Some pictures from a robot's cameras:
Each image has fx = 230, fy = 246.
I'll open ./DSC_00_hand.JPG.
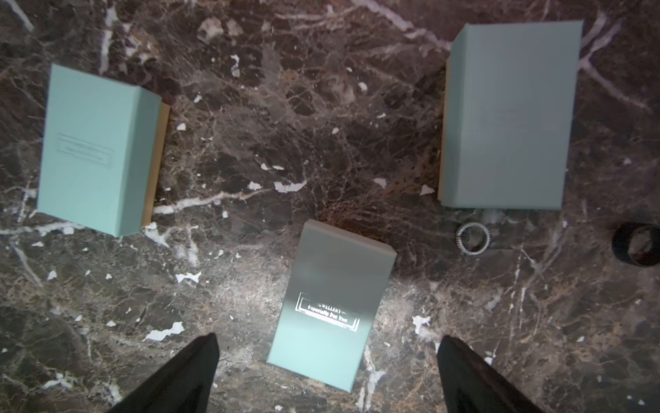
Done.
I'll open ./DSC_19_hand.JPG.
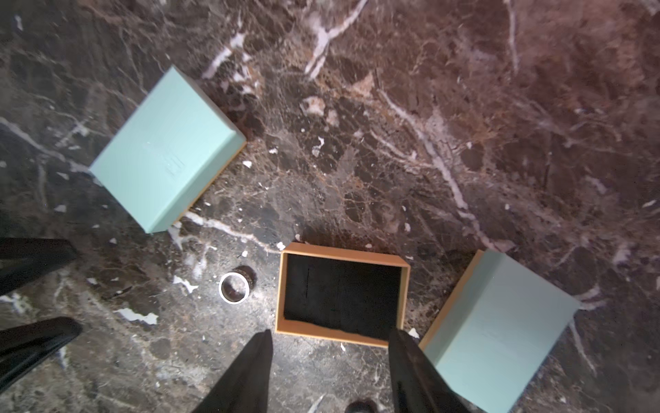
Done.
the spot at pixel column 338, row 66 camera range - 6 inches
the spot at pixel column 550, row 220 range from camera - 6 inches
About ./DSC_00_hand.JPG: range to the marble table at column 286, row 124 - 6 inches
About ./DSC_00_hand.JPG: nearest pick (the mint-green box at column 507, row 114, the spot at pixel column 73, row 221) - the mint-green box at column 507, row 114
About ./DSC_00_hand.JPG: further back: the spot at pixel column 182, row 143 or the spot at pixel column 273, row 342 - the spot at pixel column 182, row 143
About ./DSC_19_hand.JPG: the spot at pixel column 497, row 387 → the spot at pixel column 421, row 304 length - 2 inches
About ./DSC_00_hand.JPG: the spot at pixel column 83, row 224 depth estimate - 5 inches
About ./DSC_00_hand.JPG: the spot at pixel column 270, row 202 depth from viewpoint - 6 inches
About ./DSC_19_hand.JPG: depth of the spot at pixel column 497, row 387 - 5 inches
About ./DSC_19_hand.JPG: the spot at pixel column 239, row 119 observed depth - 6 inches
